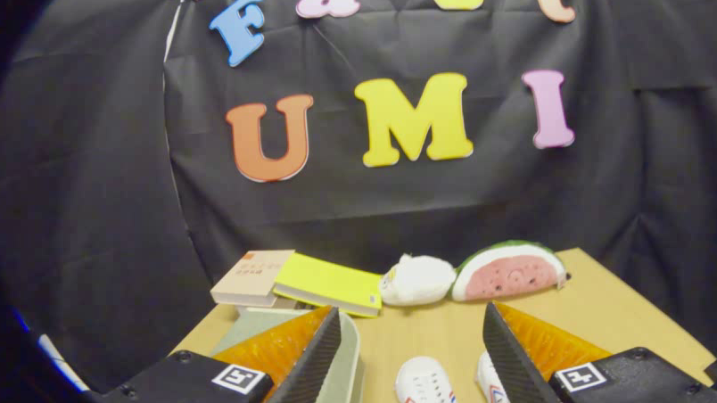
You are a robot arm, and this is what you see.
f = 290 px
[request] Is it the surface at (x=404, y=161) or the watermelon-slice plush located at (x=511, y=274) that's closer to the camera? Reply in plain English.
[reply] From the camera's viewpoint, the closer of the surface at (x=404, y=161) and the watermelon-slice plush located at (x=511, y=274) is the watermelon-slice plush located at (x=511, y=274).
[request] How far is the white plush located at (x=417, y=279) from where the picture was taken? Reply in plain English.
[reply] In this image, the depth of the white plush located at (x=417, y=279) is roughly 62.1 cm.
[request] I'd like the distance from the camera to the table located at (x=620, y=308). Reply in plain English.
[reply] The table located at (x=620, y=308) appears at a camera distance of 38.4 cm.
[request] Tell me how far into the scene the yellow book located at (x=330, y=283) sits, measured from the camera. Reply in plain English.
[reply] The camera is separated from the yellow book located at (x=330, y=283) by 65.4 cm.
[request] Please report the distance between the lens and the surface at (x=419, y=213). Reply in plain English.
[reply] The range from the camera to the surface at (x=419, y=213) is 85.2 cm.
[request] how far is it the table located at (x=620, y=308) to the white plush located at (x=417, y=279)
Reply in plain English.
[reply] The actual distance between the table located at (x=620, y=308) and the white plush located at (x=417, y=279) is close to 49.0 cm.
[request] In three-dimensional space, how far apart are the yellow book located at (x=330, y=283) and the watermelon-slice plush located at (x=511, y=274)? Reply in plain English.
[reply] Between the yellow book located at (x=330, y=283) and the watermelon-slice plush located at (x=511, y=274), the distance is 42.1 cm.
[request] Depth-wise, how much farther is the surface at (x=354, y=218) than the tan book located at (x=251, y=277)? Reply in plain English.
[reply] The range offset of the surface at (x=354, y=218) beyond the tan book located at (x=251, y=277) is 25.1 cm.
